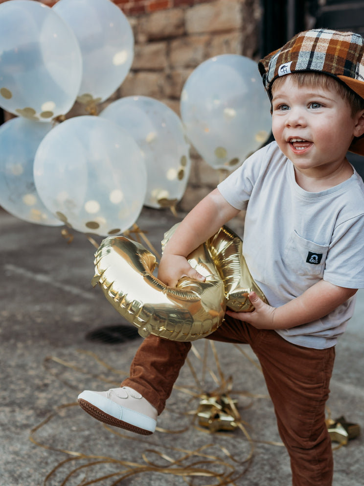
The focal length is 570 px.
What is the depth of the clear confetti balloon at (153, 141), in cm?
189.0
